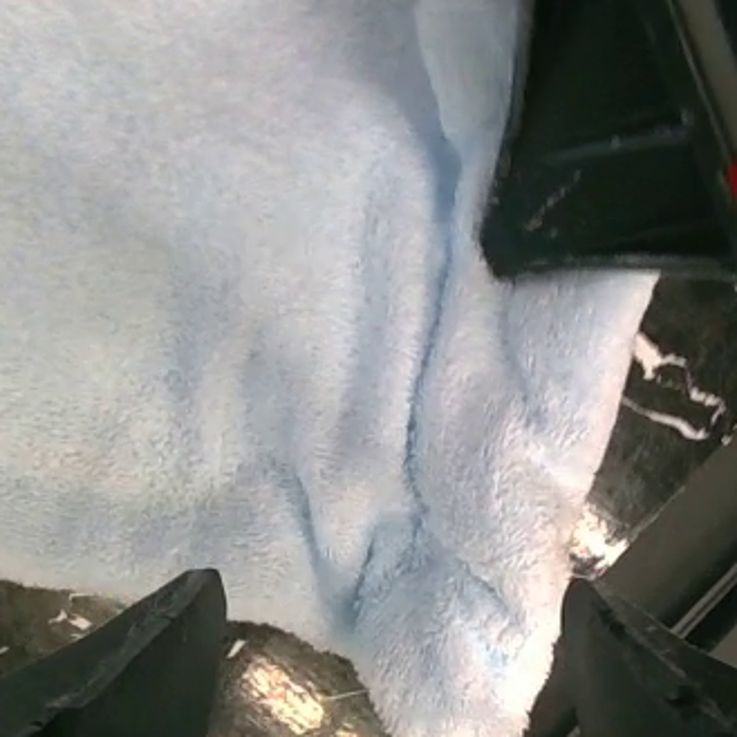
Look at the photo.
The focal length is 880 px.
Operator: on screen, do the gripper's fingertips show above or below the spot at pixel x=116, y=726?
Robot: Above
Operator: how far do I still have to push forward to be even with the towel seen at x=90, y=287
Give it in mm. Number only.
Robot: 94
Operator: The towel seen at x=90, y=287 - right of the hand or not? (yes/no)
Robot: No
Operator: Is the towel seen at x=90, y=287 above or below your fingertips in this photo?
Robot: Above
